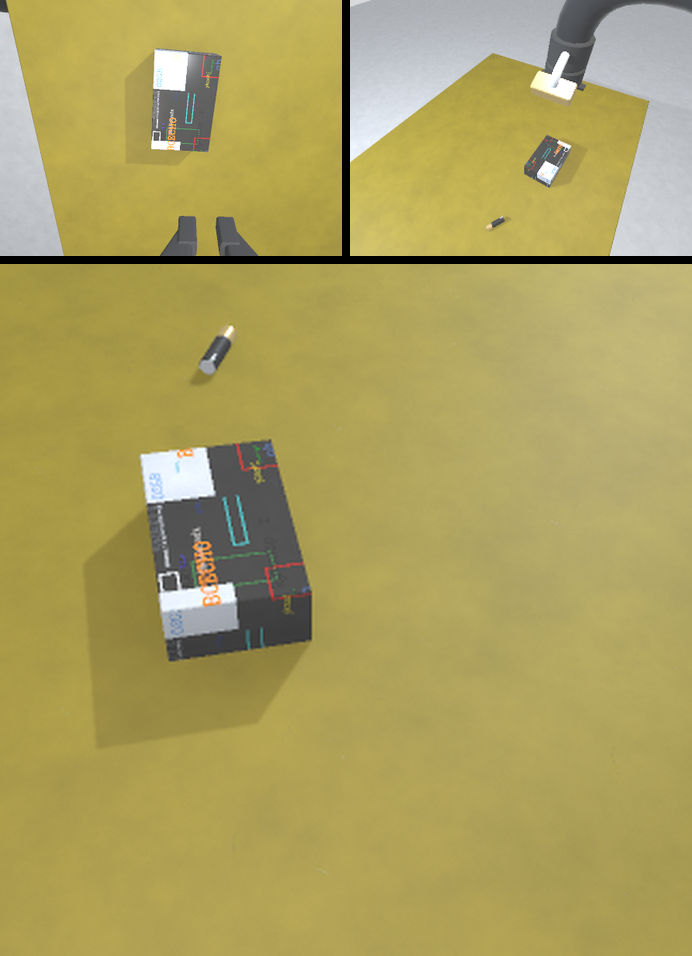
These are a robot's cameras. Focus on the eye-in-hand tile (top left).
How far away from the viewer does the box at pixel column 184, row 99 sit? No need to be exact. Answer: 0.32 meters.
Compute the depth of the point at column 26, row 133 in camera coordinates. No need to be exact. Answer: 1.21 meters.
Between the point at column 299, row 61 and the point at column 298, row 162, what's closest to the camera? Answer: The point at column 299, row 61.
How far is the point at column 246, row 109 to the point at column 26, row 133? No need to be exact. Answer: 1.19 meters.
Find the distance between the point at column 246, row 109 and the camera. No need to be exact. Answer: 0.38 meters.
What's the camera depth reading for the point at column 241, row 202? No need to be exact. Answer: 0.45 meters.
